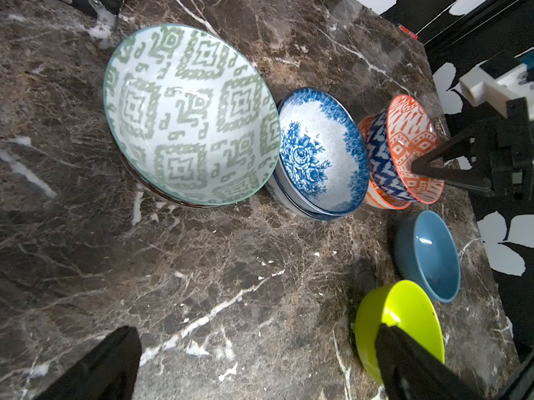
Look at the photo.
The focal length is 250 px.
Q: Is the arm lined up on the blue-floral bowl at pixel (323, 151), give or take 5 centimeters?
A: no
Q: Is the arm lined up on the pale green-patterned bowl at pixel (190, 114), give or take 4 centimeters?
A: no
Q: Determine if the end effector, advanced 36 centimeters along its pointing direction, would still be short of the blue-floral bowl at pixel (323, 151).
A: no
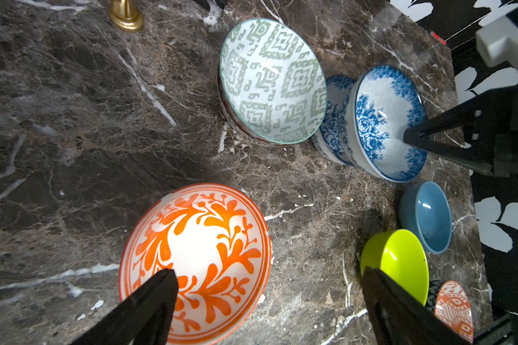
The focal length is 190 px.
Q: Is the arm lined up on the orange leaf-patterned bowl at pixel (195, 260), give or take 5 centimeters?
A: no
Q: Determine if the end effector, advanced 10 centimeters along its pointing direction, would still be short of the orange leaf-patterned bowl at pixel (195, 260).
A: no
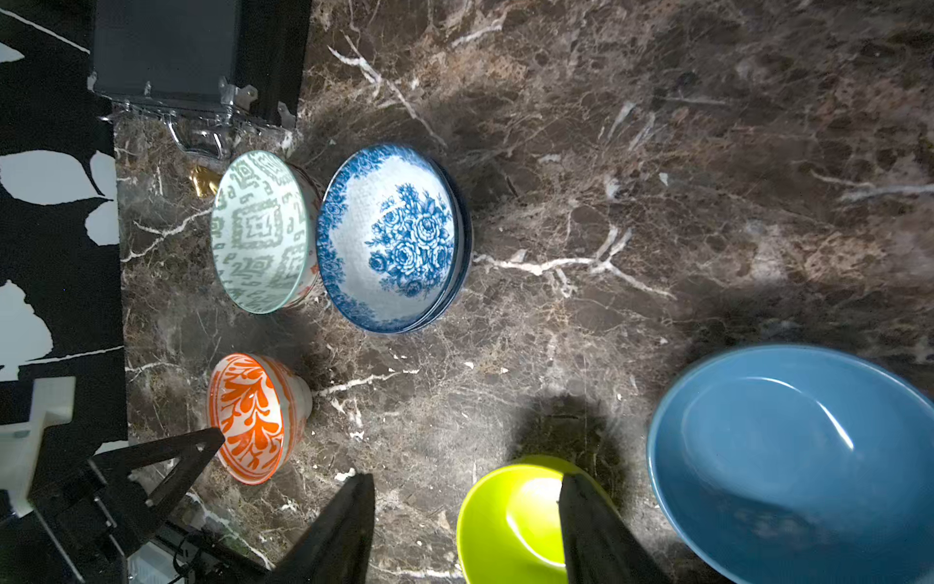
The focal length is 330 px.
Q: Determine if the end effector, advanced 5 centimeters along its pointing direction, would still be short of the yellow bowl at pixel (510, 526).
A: yes
